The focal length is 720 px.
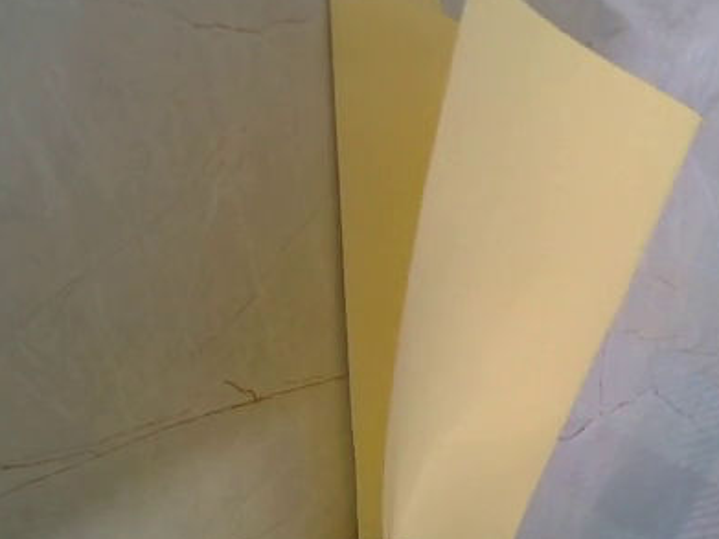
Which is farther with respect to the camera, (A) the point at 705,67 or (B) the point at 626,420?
(B) the point at 626,420

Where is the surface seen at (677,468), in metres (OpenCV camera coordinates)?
(0.133, 0.083, 0.292)

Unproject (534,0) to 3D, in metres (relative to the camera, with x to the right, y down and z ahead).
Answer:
(0.030, -0.045, 0.124)

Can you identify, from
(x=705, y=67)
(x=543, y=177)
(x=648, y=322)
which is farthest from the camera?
(x=648, y=322)

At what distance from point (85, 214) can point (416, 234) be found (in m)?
0.051

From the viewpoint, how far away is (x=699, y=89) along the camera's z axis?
18.1 cm

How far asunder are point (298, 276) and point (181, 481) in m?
0.035

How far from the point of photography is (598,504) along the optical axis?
240 millimetres

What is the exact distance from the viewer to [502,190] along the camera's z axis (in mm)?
127

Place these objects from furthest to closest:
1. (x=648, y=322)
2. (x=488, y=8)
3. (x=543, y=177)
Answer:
(x=648, y=322)
(x=543, y=177)
(x=488, y=8)

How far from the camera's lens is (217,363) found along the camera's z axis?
0.338 ft

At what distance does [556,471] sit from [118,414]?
0.476ft

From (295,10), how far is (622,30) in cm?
8.3

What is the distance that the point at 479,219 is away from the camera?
12.5 centimetres

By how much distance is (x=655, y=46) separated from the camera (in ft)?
0.520

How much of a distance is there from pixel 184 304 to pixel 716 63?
154mm

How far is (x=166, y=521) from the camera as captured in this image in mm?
106

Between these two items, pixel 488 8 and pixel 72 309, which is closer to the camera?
pixel 72 309

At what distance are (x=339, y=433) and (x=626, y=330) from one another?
10.9 centimetres

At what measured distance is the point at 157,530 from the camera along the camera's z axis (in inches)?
4.16

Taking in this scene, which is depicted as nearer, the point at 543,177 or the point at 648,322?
the point at 543,177

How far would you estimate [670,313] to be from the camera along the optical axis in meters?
0.222

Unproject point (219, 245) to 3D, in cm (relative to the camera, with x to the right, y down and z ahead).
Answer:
(-1.8, -0.3, 9.7)
